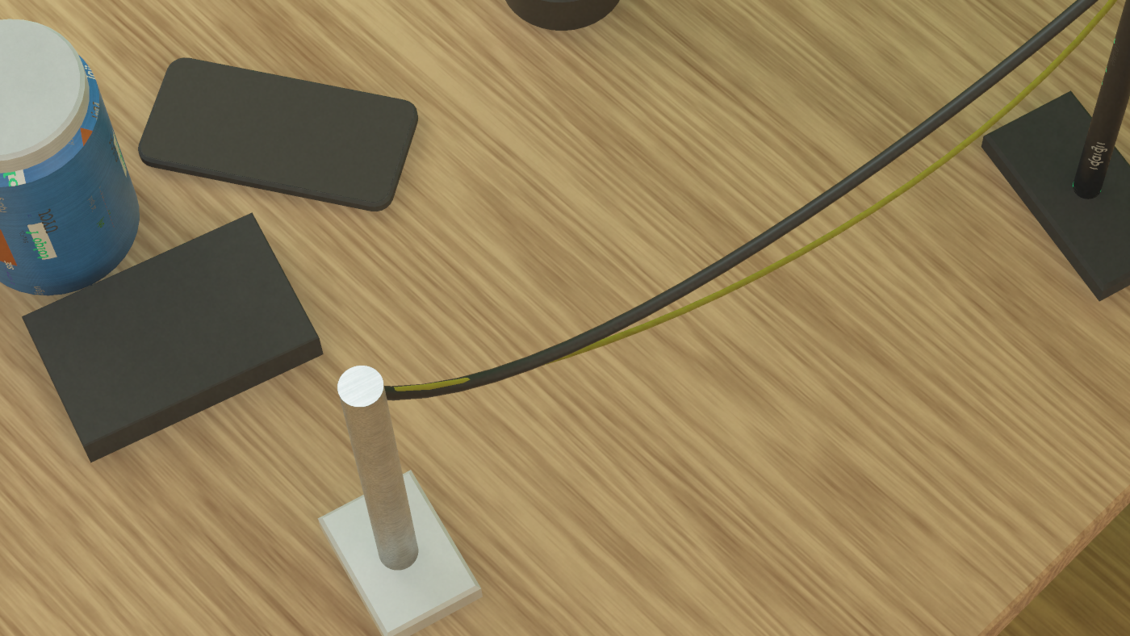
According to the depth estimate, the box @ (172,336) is 1.3 meters from the camera.
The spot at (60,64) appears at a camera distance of 1.2 meters.
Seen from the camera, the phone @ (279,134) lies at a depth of 1.4 meters.
